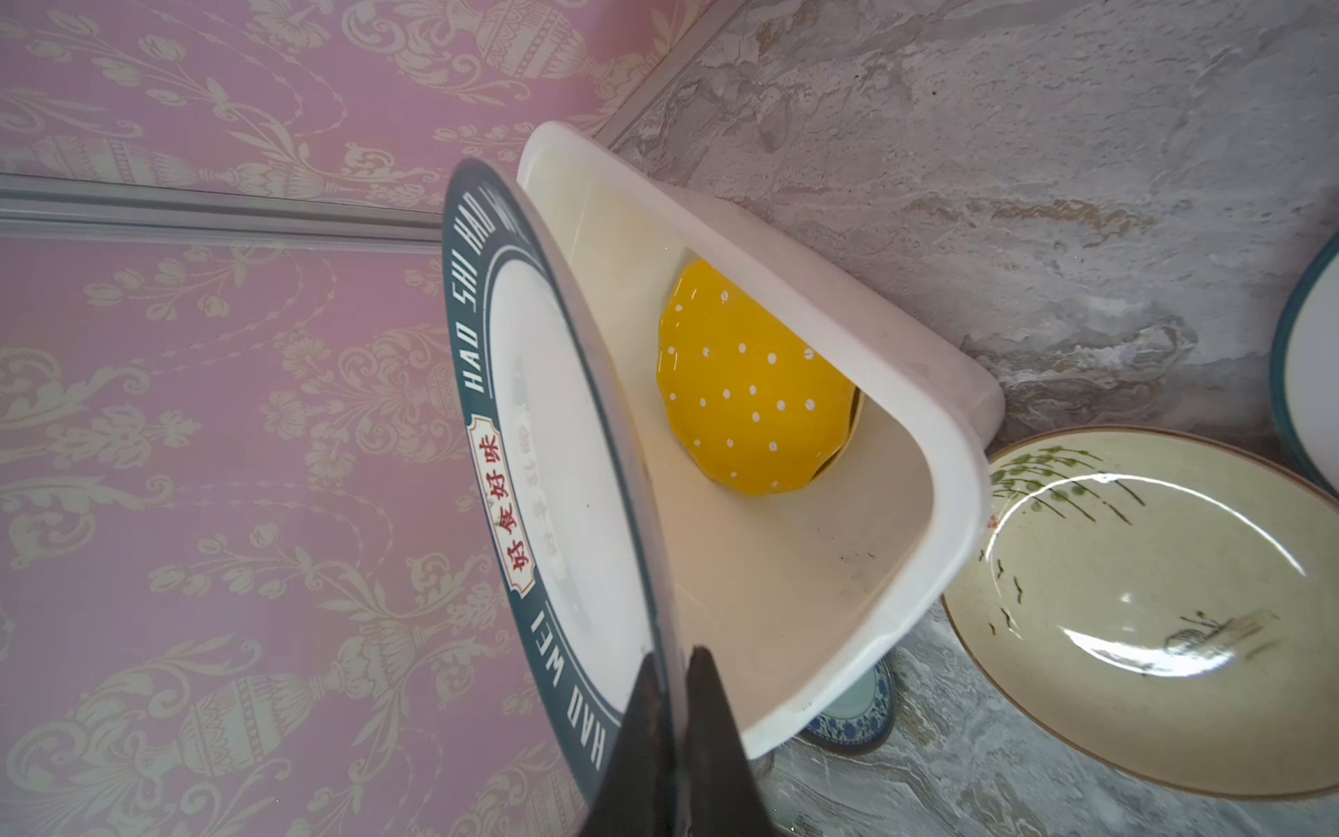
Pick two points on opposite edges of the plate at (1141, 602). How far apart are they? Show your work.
Physical size ≈ 17.6 cm
Edge pixels: (1141, 429), (1141, 776)
Size in pixels = 776 − 429 = 347 px
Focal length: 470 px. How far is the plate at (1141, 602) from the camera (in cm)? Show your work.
Distance = focal length × physical size / size in pixels = 470 × 17.6 / 347 = 23.8 cm
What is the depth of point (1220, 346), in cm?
22.6
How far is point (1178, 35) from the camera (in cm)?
22.1
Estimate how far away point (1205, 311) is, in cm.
22.8
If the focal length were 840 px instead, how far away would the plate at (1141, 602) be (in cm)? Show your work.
Distance = focal length × physical size / size in pixels = 840 × 17.6 / 347 = 42.6 cm
